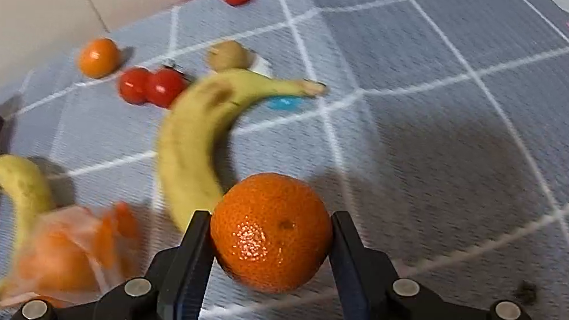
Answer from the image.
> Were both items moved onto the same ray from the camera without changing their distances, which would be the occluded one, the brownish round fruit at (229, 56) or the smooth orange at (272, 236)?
The brownish round fruit
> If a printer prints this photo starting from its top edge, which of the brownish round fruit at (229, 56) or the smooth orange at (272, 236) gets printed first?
The brownish round fruit
